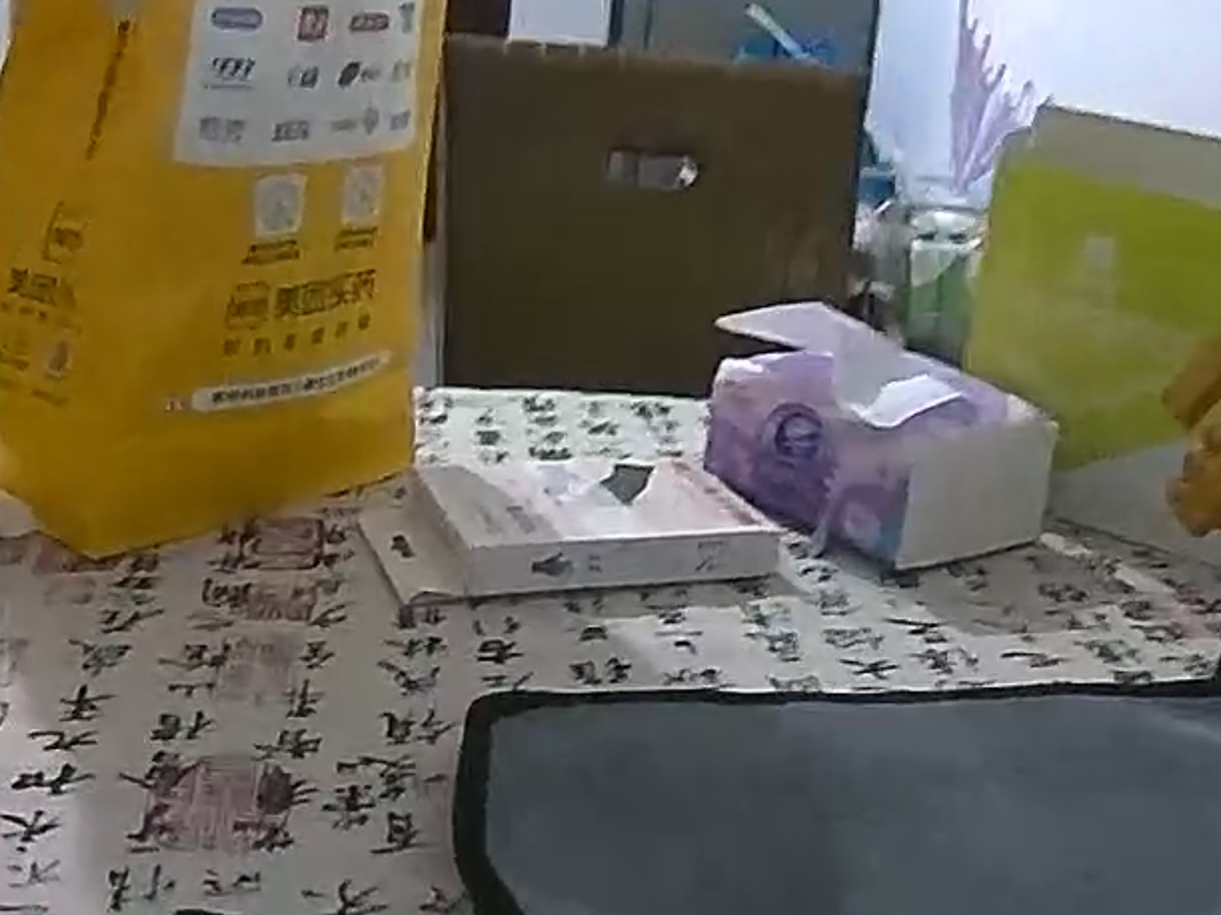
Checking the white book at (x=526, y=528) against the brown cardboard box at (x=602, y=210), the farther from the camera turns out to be the brown cardboard box.
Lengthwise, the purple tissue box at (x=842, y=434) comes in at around 16 centimetres.
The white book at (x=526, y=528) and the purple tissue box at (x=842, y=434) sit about 15 centimetres from each other.
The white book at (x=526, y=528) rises 2 centimetres from the table.
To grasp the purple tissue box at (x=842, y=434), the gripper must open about 9 centimetres.
